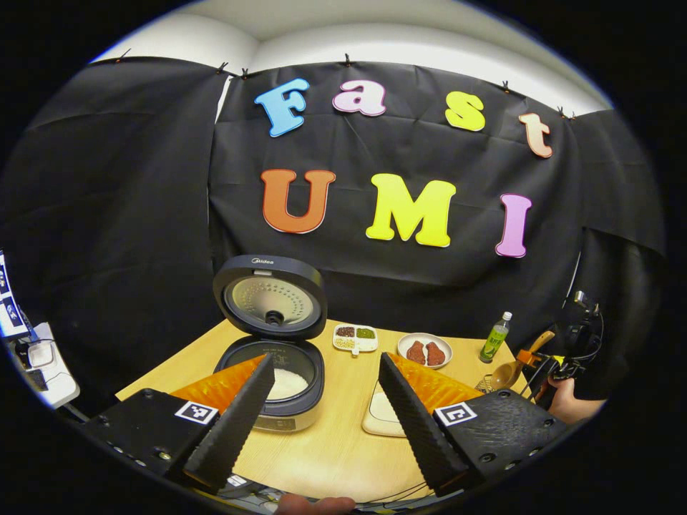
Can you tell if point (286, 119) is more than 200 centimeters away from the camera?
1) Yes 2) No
2
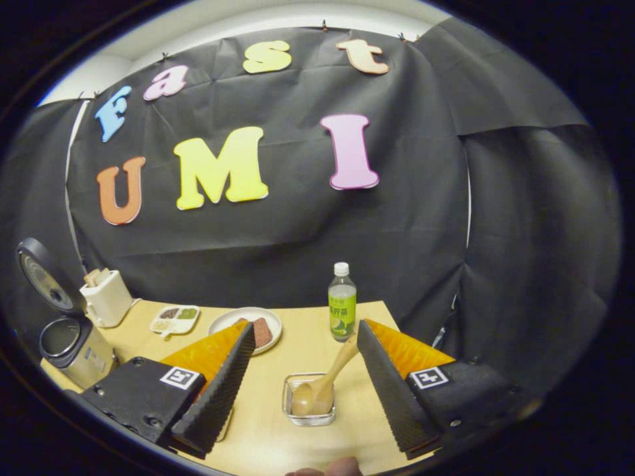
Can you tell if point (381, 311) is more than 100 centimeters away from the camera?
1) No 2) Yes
1
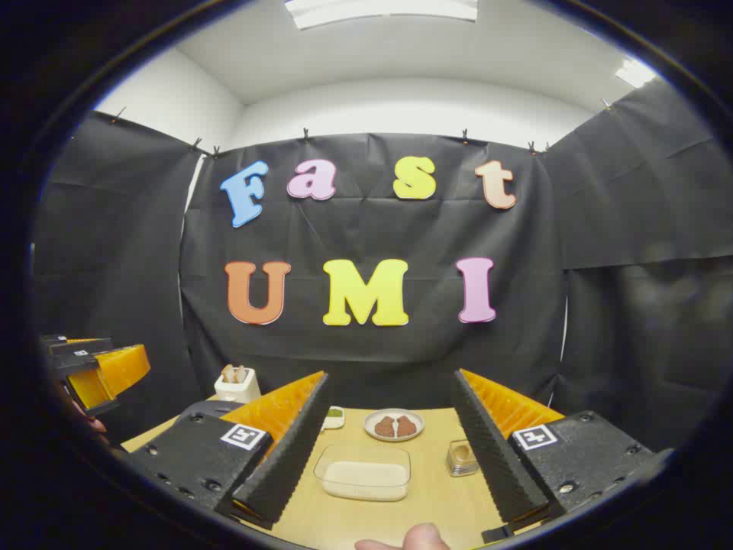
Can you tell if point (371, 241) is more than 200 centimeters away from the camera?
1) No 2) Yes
1
